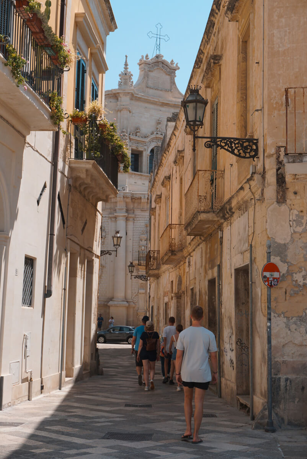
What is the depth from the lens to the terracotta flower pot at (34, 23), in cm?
890.6
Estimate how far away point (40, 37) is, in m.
9.422
